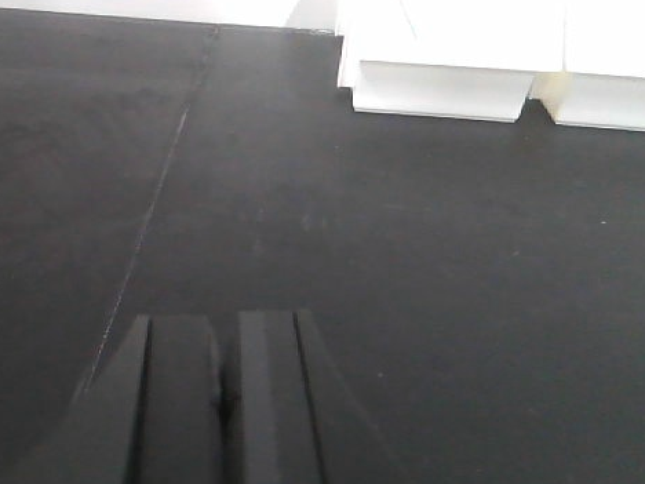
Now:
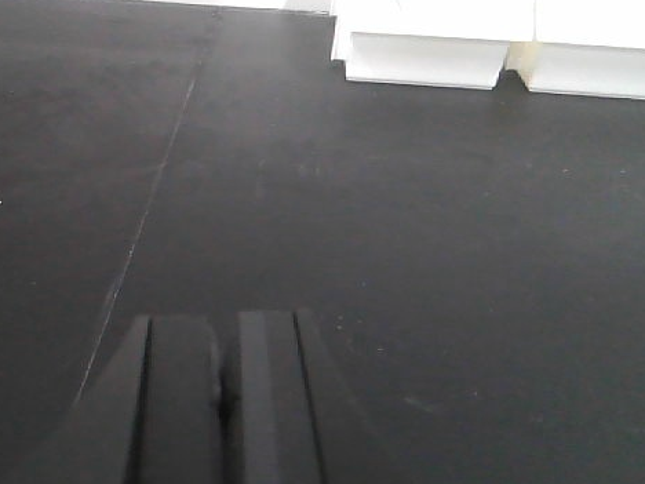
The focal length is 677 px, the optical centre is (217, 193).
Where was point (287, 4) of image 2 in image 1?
[289, 22]
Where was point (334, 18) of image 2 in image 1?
[340, 38]
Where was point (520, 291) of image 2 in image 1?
[561, 381]
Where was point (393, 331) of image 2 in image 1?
[415, 438]
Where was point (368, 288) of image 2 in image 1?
[384, 378]
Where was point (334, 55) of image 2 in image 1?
[340, 82]
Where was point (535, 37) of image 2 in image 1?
[564, 68]
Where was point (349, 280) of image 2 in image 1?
[361, 367]
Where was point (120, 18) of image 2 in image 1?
[109, 38]
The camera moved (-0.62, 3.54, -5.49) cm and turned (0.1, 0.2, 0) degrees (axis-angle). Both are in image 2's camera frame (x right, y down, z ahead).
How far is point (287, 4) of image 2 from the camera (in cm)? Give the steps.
In image 1: (289, 22)
Lens distortion: small
Corrected for the turn = (289, 22) rotated by (-0.1, -0.2, 0) degrees = (287, 23)
Parallax in y = 23 − 4 = 19 px
Pixels from centre = 23 − 193 = -170 px
Depth = (focal length × move down − pixels from centre × move ahead) / parallax = (677 × 3.54 − (-170) × (-5.49)) / 19 = (2396.58 − 933.3) / 19 = 1463.28 / 19 = 77.0 cm
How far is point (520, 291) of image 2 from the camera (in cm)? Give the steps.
In image 1: (561, 381)
Lens distortion: small
Corrected for the turn = (561, 381) rotated by (-0.1, -0.2, 0) degrees = (558, 382)
Parallax in y = 382 − 291 = 91 px
Pixels from centre = 382 − 193 = 189 px
Depth = (focal length × move down − pixels from centre × move ahead) / parallax = (677 × 3.54 − 189 × (-5.49)) / 91 = (2396.58 − (-1037.61)) / 91 = 3434.19 / 91 = 37.7 cm
